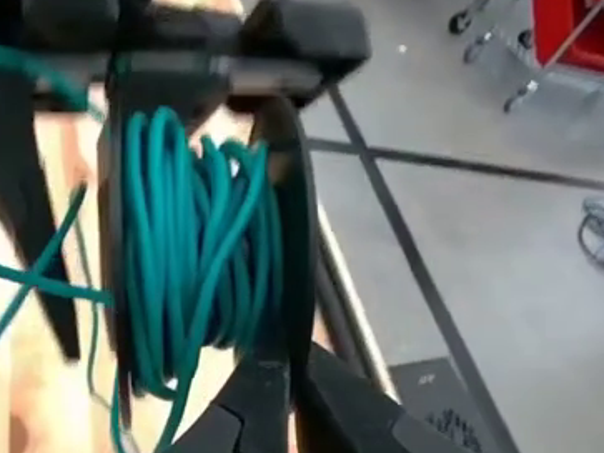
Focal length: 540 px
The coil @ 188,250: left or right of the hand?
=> Left, as far as I can tell.
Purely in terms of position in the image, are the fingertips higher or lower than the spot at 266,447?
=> In the image, the fingertips appear higher than the spot at 266,447.
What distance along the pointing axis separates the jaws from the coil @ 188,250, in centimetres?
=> Looks like 0.9 centimetres.
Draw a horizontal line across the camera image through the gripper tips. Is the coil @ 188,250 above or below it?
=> The coil @ 188,250 appears above the gripper tips in the camera image.
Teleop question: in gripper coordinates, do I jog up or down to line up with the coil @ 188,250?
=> The gripper should go up.
